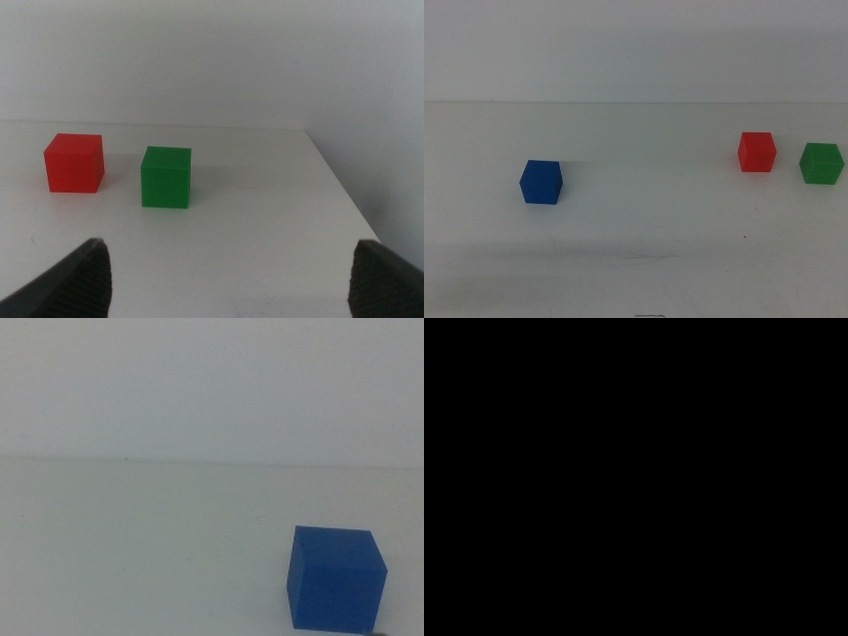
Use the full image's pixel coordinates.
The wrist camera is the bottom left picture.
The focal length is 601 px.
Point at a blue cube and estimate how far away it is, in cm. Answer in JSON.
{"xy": [335, 579], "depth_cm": 36.7}
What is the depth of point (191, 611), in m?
0.411
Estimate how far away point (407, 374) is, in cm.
58.1
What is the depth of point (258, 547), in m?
0.485
